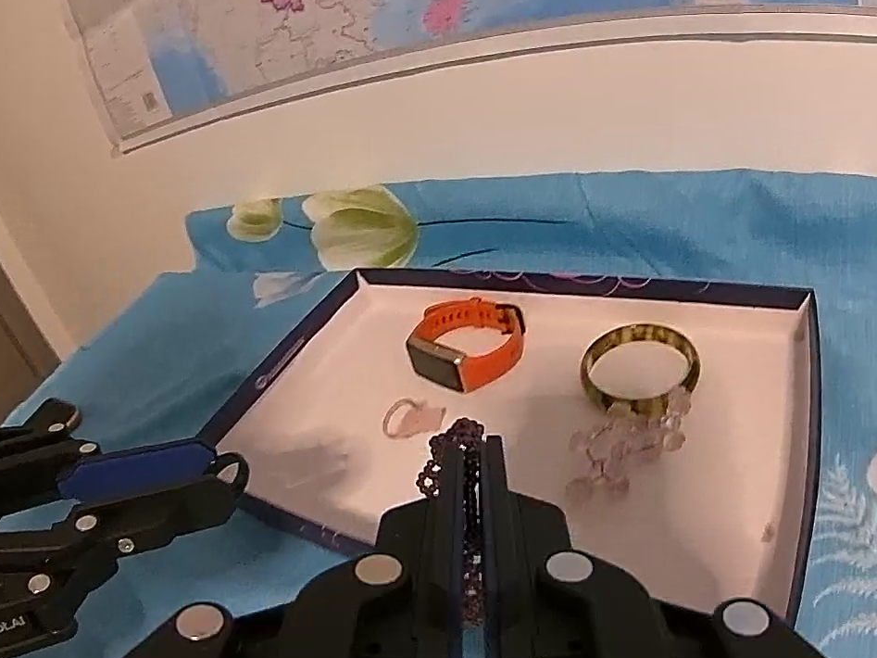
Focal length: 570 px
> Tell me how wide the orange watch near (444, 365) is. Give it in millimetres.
64 mm
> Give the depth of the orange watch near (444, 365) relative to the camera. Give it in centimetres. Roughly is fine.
30 cm
